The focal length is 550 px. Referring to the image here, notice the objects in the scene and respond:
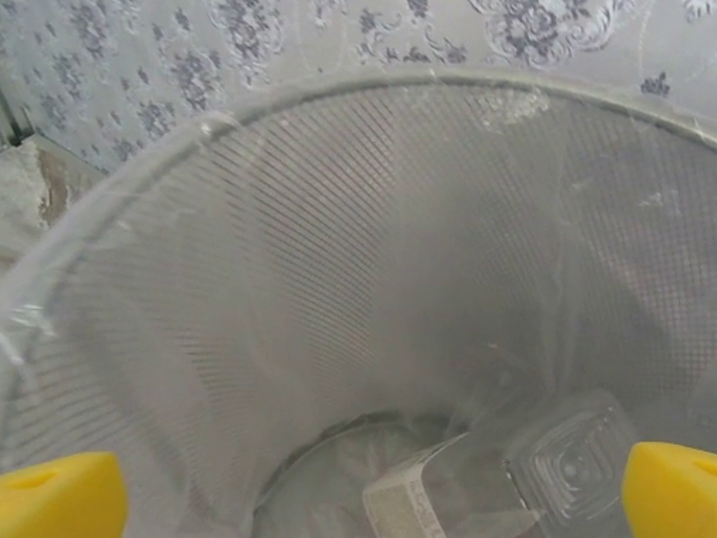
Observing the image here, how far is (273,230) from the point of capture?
228mm

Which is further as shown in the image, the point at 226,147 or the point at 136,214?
the point at 226,147

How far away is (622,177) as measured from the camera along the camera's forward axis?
0.225 metres

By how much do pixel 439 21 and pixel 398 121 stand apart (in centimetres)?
7.5

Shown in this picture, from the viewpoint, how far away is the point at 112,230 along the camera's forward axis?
16.4 centimetres

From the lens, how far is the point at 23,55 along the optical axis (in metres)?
0.538

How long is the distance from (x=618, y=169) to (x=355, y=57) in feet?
0.514

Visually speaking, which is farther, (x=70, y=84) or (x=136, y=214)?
(x=70, y=84)

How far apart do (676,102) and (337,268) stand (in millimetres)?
161

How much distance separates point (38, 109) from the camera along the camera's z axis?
0.599m

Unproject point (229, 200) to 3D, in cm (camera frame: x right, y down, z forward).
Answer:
(-4.8, -2.5, 20.5)

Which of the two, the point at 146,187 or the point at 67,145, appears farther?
the point at 67,145

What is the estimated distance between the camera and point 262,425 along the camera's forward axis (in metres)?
0.307

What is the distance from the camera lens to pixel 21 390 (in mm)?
124

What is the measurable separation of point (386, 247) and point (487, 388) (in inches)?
5.48

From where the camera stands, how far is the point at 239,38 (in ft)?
1.149

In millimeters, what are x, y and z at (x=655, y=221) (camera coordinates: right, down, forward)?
(124, -20, 226)

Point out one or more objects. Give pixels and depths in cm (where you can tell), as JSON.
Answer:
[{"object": "clear bottle", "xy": [480, 490]}, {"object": "bin", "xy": [338, 249], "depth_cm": 25.1}]
